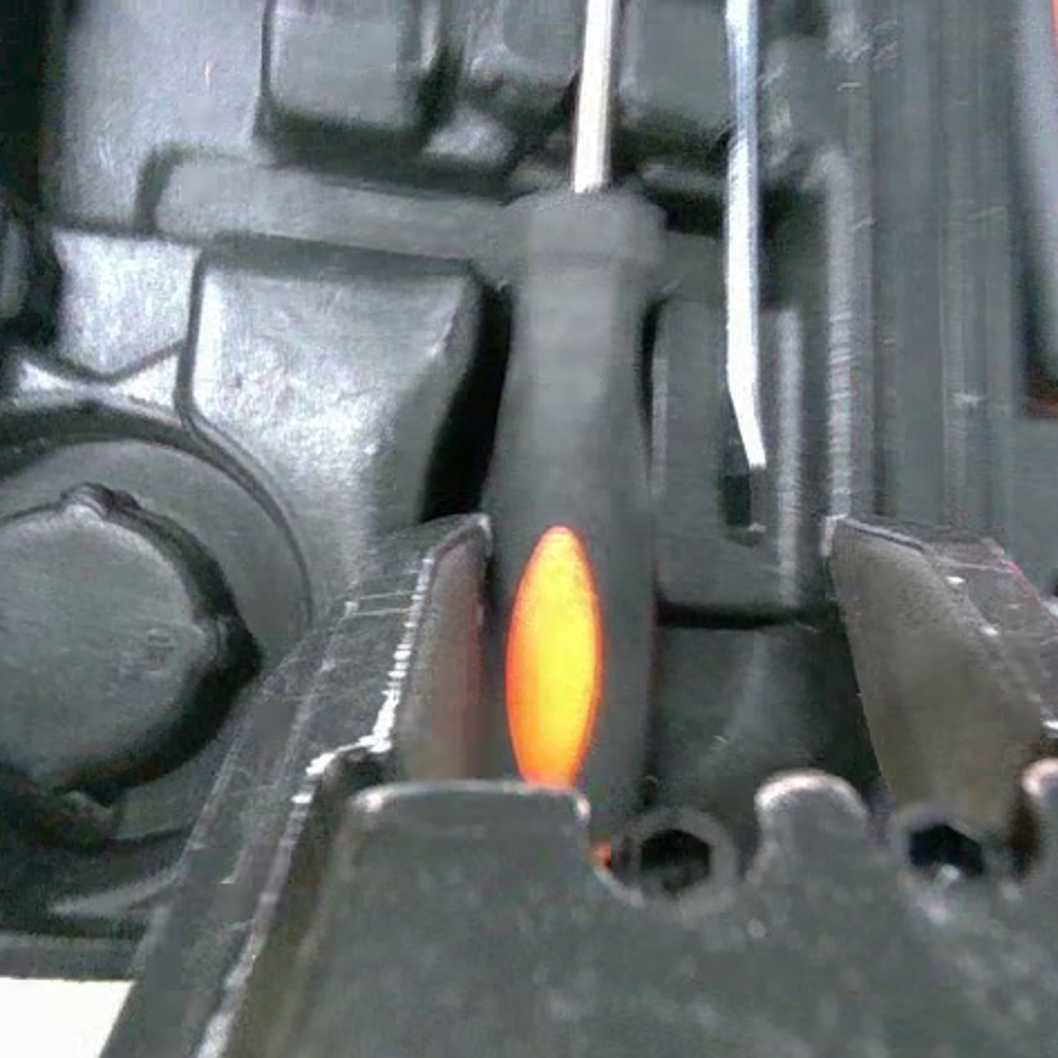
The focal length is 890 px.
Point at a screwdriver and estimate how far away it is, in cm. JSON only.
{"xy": [560, 596], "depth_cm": 9.6}
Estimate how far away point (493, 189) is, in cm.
12.3
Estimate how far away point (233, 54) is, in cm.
12.2
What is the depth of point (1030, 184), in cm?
12.6
